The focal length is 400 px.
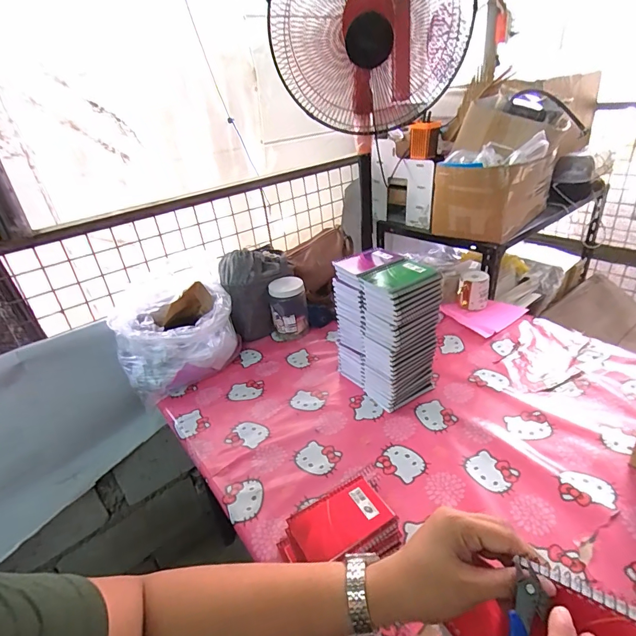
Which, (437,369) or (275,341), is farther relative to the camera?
(275,341)

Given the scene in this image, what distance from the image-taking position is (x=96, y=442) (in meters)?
1.02

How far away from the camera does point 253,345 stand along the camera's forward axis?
111.8 cm

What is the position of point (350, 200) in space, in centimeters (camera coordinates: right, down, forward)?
(10.8, -39.7, 134.4)

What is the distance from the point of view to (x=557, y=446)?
71.9cm

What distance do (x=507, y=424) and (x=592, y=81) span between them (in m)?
1.36

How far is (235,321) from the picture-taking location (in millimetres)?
1091

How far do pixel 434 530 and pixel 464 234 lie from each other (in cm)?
101.1

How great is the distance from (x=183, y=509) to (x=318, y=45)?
133.7 centimetres

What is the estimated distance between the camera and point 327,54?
96.6 cm

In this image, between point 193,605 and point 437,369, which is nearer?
point 193,605

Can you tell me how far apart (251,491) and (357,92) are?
94.7cm

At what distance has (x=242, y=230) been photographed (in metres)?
1.19

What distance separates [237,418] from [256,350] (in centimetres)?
27.1

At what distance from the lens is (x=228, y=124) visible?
2.06 m

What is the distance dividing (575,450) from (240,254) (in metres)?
0.84

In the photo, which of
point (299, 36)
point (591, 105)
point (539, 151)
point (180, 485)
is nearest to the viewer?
point (299, 36)

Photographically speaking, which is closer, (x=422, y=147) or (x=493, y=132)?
(x=493, y=132)

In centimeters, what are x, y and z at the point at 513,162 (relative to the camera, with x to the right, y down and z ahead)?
(51.5, -41.2, 105.4)

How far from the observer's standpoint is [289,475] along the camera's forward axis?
0.72 m

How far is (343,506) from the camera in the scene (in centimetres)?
57.7

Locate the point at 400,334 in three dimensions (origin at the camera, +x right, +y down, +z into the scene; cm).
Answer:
(15.6, 3.1, 75.4)

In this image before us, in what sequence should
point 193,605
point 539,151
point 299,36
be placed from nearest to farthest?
point 193,605 → point 299,36 → point 539,151
